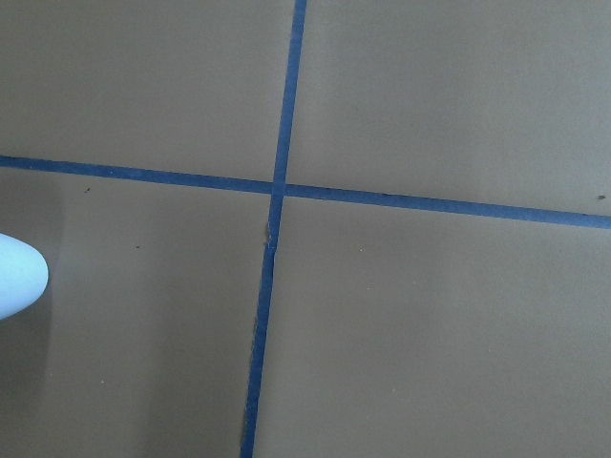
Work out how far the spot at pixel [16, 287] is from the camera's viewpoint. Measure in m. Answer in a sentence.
In camera coordinates, the spot at pixel [16, 287] has a depth of 0.317 m.
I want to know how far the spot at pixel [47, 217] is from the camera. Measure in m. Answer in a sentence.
The spot at pixel [47, 217] has a depth from the camera of 0.367 m.
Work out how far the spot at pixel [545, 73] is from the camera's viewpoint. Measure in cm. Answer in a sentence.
Seen from the camera, the spot at pixel [545, 73] lies at a depth of 36.3 cm.
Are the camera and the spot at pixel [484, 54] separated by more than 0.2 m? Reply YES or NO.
YES.
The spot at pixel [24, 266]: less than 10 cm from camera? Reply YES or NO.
NO.
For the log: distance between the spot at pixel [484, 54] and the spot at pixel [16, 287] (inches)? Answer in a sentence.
Measured in 3D, the distance from the spot at pixel [484, 54] to the spot at pixel [16, 287] is 16.0 in.
